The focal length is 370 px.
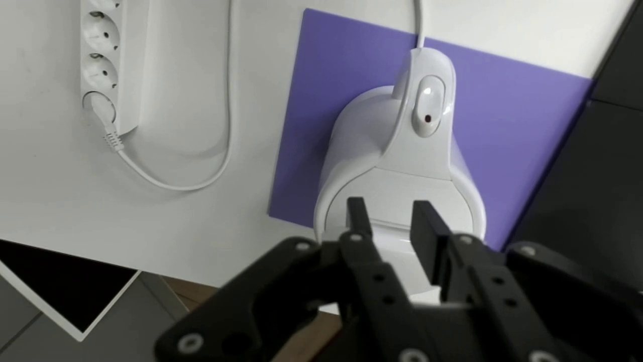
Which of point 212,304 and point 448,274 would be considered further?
point 448,274

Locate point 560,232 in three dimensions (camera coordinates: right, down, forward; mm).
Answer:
(274, 57, 425)

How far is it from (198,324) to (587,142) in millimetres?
424

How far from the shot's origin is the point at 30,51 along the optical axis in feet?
1.43

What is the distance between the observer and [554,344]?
7.3 cm

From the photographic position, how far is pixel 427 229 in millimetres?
145

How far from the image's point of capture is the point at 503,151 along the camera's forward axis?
40.3 centimetres

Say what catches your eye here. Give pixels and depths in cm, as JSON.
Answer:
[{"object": "mat", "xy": [311, 126], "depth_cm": 42.7}]

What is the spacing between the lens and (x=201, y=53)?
0.41 meters

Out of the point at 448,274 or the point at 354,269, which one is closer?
the point at 354,269

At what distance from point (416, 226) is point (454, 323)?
0.07 metres

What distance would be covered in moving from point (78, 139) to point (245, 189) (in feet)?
0.76

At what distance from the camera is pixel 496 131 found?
394 mm

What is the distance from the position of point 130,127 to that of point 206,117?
93 millimetres

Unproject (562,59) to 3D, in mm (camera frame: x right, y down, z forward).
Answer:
(230, -118, 354)

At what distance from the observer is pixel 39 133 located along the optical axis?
489 millimetres

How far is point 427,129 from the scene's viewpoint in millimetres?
217
